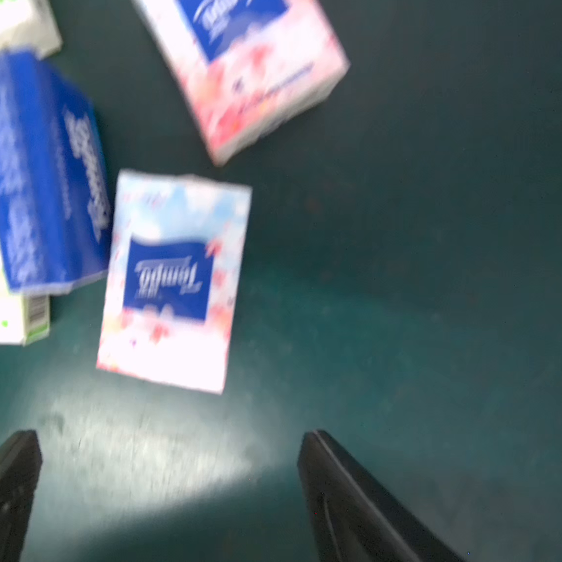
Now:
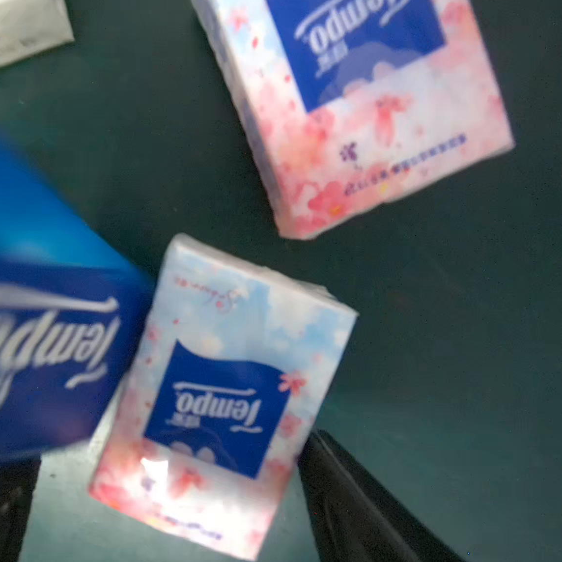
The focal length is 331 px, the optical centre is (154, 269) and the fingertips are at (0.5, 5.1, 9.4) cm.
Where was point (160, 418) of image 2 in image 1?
[131, 293]
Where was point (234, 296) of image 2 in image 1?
[163, 195]
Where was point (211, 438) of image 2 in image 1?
[169, 298]
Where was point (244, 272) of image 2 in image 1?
[168, 178]
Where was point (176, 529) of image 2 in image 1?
[158, 376]
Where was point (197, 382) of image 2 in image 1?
[150, 258]
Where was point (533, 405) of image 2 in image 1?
[425, 271]
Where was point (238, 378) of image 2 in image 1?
[177, 251]
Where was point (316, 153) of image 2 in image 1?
[217, 90]
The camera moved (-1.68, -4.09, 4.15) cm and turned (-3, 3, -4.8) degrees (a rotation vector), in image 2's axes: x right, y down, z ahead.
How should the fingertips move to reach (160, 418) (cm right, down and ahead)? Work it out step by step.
Match in image 1: (131, 293)
Lens distortion: small
With the camera's turn undone = (131, 293) rotated by (3, -3, 4.8) degrees = (112, 273)
Disparity in y = 273 - 418 = -145 px
Pixels from centre = 273 - 269 = 4 px
Depth = (focal length · move down - pixels from centre · move ahead) / disparity = (331 · (-4.09) - 4 · 4.15) / (-145) = (-1353.79 - 16.6) / (-145) = -1370.39 / (-145) = 9.5 cm
Right of the camera ≈ 0.2 cm
Down from the camera ≈ 4.0 cm
From the fingertips = (right, down, depth) - fingertips = (0.2, 4.0, 9.5) - (0.5, 5.1, 9.4) = (-0.3, -1.1, 0.1) cm
Between the fingers? yes
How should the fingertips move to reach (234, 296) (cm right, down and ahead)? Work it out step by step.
Match in image 1: (163, 195)
Lens distortion: small
With the camera's turn undone = (163, 195) rotated by (3, -3, 4.8) degrees = (153, 177)
Disparity in y = 177 - 296 = -119 px
Pixels from centre = 177 - 269 = -92 px
Depth = (focal length · move down - pixels from centre · move ahead) / disparity = (331 · (-4.09) - (-92) · 4.15) / (-119) = (-1353.79 - (-381.8)) / (-119) = -971.99 / (-119) = 8.2 cm
Right of the camera = (x - centre x) · depth / focal length = (234 - 154) · 8.2 / 331 = 2.0 cm
Down from the camera = (y - centre y) · depth / focal length = (296 - 269) · 8.2 / 331 = 0.7 cm
From the fingertips = (right, down, depth) - fingertips = (2.0, 0.7, 8.2) - (0.5, 5.1, 9.4) = (1.5, -4.4, -1.2) cm
Between the fingers? no
